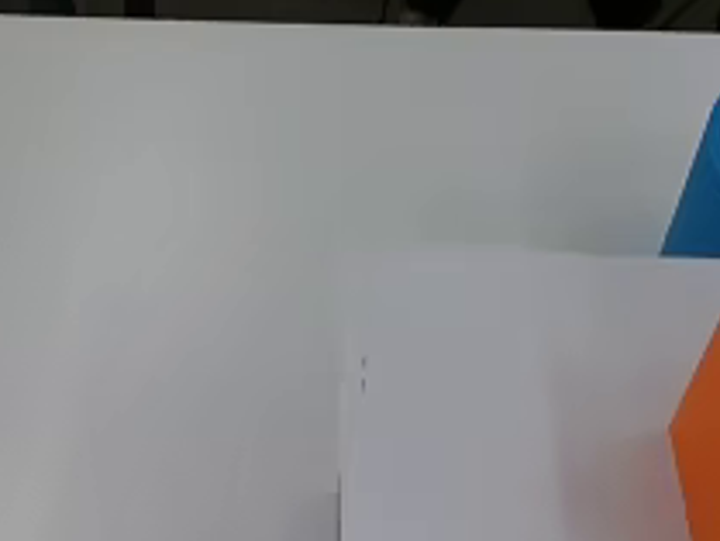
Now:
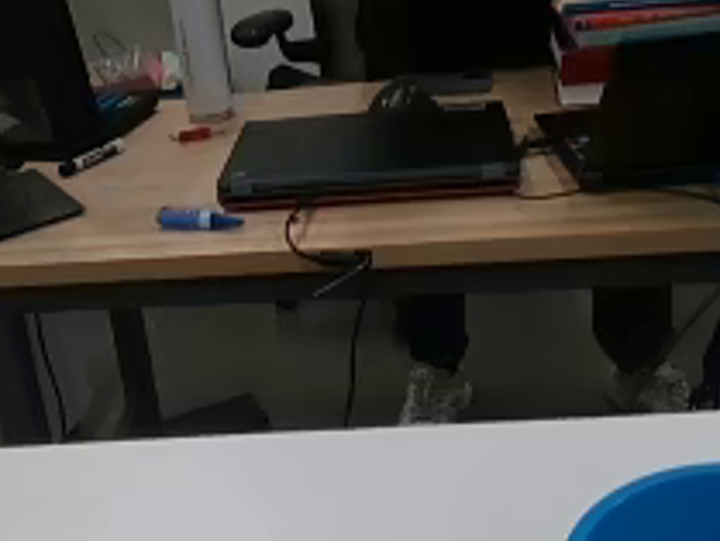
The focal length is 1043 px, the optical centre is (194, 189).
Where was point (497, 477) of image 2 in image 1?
[589, 76]
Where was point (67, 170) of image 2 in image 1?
out of view
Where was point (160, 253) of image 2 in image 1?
out of view
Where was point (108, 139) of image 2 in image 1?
out of view
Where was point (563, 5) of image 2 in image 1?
out of view
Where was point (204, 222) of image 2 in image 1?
out of view
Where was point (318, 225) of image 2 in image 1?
out of view
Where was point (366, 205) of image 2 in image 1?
out of view
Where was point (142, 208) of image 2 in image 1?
out of view
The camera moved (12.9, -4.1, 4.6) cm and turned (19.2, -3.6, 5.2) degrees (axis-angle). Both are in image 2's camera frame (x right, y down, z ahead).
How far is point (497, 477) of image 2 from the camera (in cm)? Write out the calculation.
Match in image 1: (589, 76)
Lens distortion: small
With the camera's turn undone = (589, 76) rotated by (-19.2, 3.6, -5.2) degrees = (677, 391)
Disparity in x = 677 − 497 = 180 px
Pixels from centre = 677 − 194 = 483 px
Depth = (focal length × move right − pixels from centre × move ahead) / disparity = (1043 × 12.9 − 483 × 4.6) / 180 = (13454.7 − 2221.8) / 180 = 11232.9 / 180 = 62.4 cm
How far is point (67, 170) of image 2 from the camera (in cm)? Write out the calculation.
Match in image 1: out of view, so can't triangulate
Depth ≈ 153.2 cm
